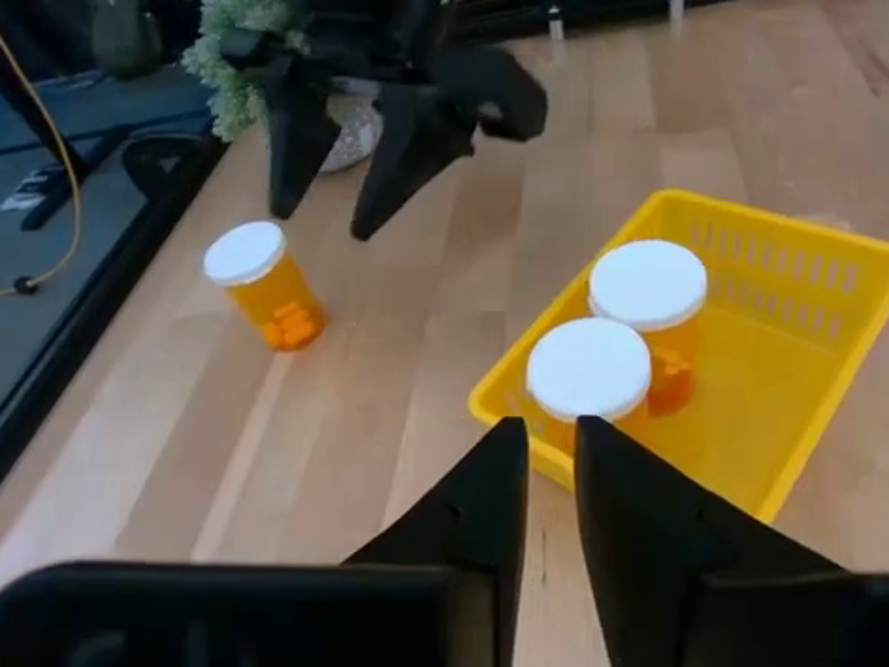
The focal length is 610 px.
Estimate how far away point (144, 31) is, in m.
2.939
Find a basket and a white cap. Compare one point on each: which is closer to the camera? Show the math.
Basket: pixel (808, 279), depth ≈ 26.5 cm
White cap: pixel (586, 362), depth ≈ 20.8 cm
Depths: 20.8 < 26.5
Closer: white cap
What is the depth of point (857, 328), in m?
0.257
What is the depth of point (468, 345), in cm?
32.8
